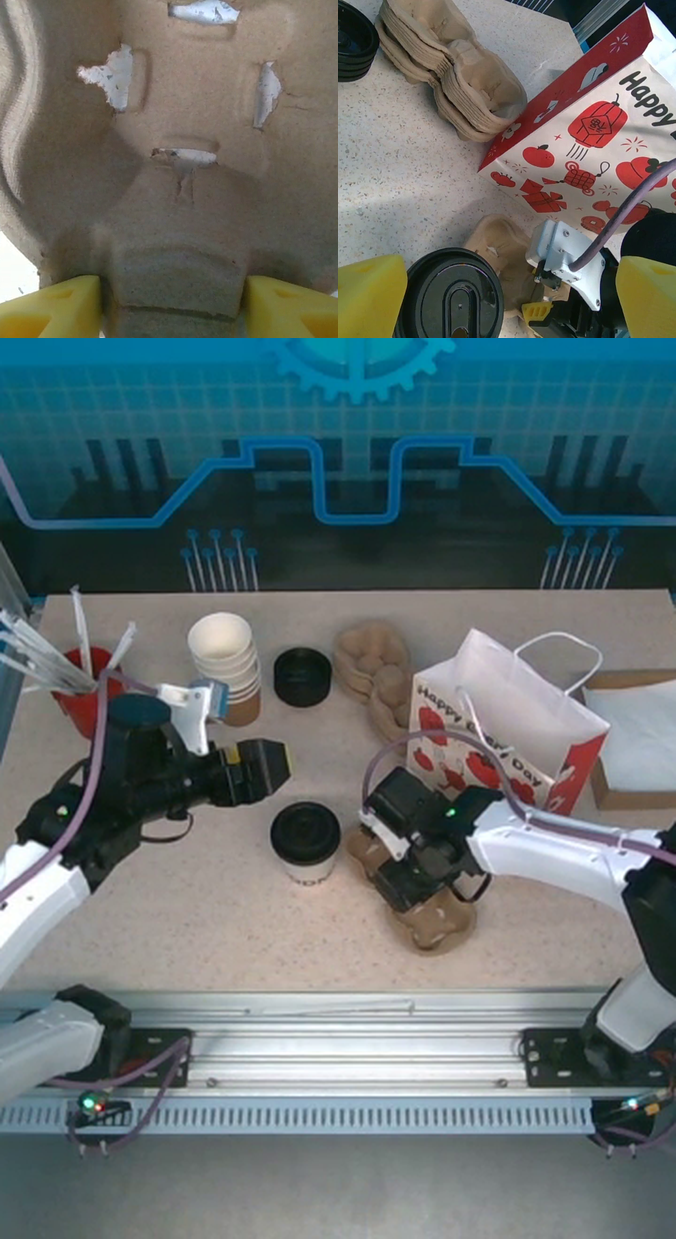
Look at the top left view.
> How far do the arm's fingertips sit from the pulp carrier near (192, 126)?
Around 5.3 cm
